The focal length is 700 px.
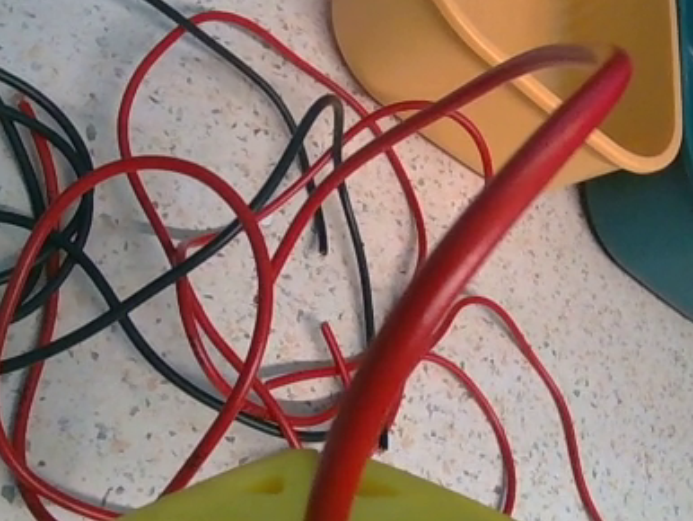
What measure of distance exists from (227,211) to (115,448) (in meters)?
0.084

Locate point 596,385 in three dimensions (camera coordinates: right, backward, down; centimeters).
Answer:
(11.5, -33.0, 5.7)

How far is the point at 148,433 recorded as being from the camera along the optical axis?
196 millimetres

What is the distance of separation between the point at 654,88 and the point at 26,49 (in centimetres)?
26.9

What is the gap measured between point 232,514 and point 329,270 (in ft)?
0.597

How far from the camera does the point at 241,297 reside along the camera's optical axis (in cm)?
22.6

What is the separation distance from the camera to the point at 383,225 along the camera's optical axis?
275 mm

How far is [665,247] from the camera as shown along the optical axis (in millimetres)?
336

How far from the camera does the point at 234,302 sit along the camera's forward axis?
225 mm

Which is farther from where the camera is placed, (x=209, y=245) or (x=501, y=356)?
(x=501, y=356)

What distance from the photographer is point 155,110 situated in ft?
0.743

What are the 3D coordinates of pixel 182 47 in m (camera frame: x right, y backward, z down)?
(-0.058, -0.240, -0.075)

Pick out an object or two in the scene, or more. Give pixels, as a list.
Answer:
- red cable (444, 268)

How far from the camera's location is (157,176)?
220 mm

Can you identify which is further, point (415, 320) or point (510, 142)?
point (510, 142)

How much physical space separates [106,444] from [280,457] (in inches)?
4.68

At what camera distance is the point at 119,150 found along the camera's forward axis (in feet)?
0.703

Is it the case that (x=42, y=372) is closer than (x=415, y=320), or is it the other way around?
(x=415, y=320)
